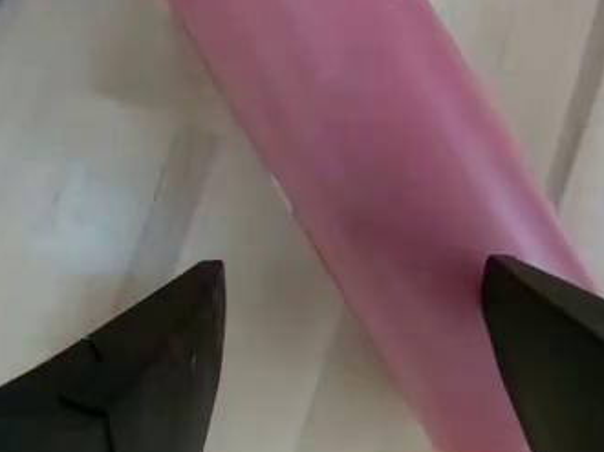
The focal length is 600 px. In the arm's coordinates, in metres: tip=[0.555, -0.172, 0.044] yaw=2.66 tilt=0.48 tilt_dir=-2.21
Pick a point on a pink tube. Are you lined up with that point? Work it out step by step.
Pink tube: pixel (345, 77)
Where the gripper would land: (350, 289)
Offset right in the image ≈ -0.003 m
Offset up in the image ≈ 0.045 m
Image right, in the arm's axes = (cos(yaw), sin(yaw)) = (cos(2.66), sin(2.66)) = (-0.886, 0.463)
Image up, in the arm's axes = (-sin(yaw), cos(yaw)) = (-0.463, -0.886)
Move = offset right × image right + offset up × image up = -0.003 × (-0.886, 0.463) + 0.045 × (-0.463, -0.886) = (-0.018, -0.041) m
New position = tip + move = (0.555, -0.172) + (-0.018, -0.041) = (0.537, -0.213) m
Distance to move = √((-0.018)² + (-0.041)²) = 0.045 m
Lined up (within 0.02 m)? 0.045 ≥ 0.02, so no
